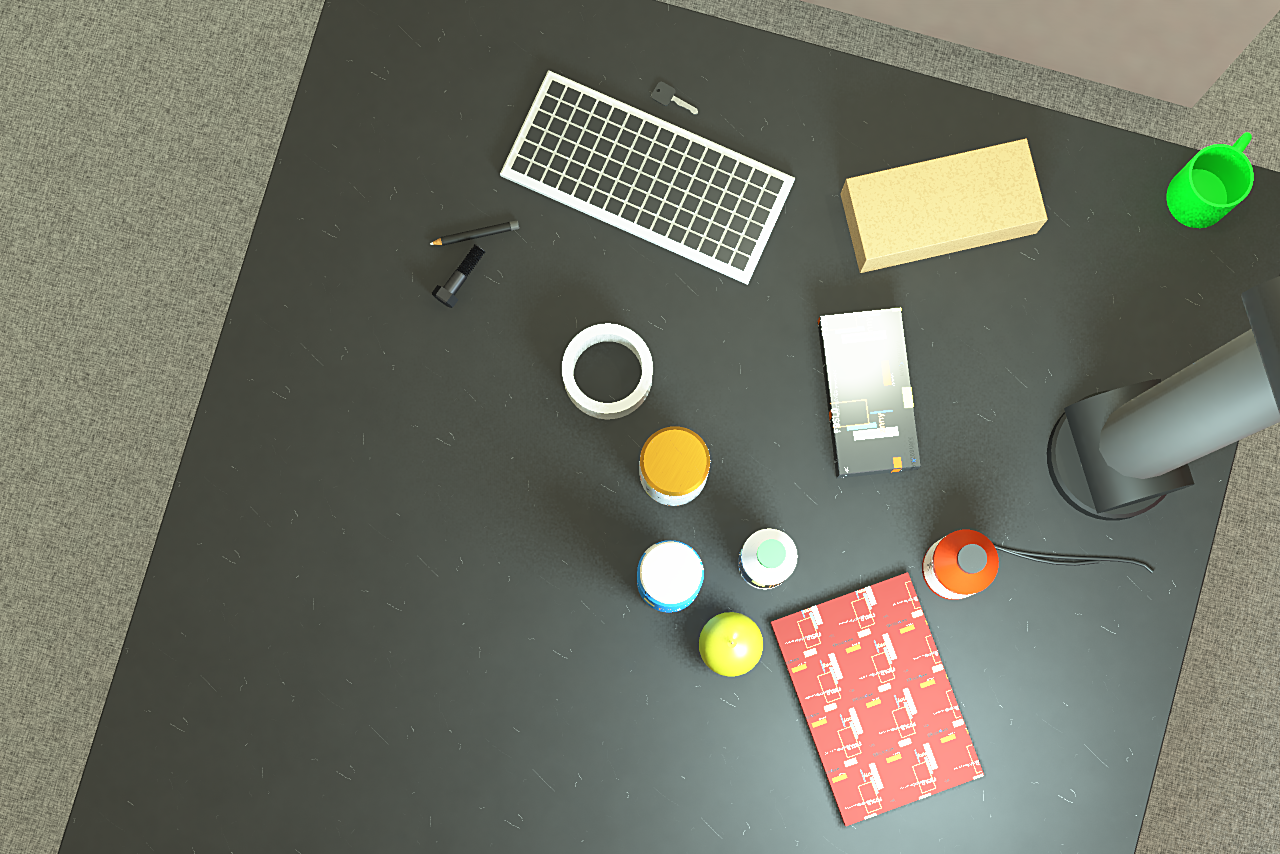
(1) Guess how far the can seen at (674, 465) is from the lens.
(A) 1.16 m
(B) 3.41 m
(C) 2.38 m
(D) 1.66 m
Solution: (C) 2.38 m
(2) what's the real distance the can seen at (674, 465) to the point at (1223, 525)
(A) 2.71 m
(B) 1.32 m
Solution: (B) 1.32 m
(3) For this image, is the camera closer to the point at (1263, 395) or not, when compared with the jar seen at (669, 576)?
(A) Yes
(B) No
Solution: (A) Yes
